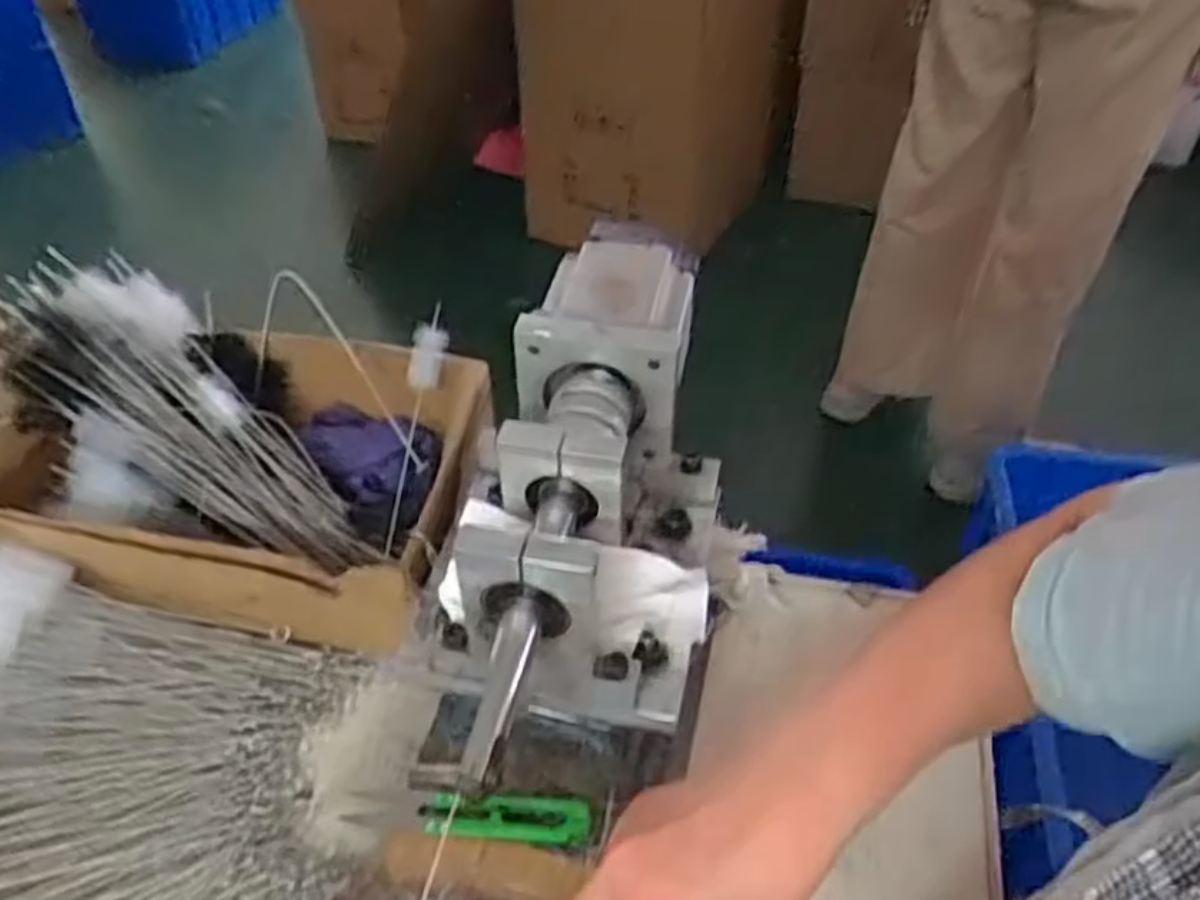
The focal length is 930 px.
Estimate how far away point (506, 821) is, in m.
0.441
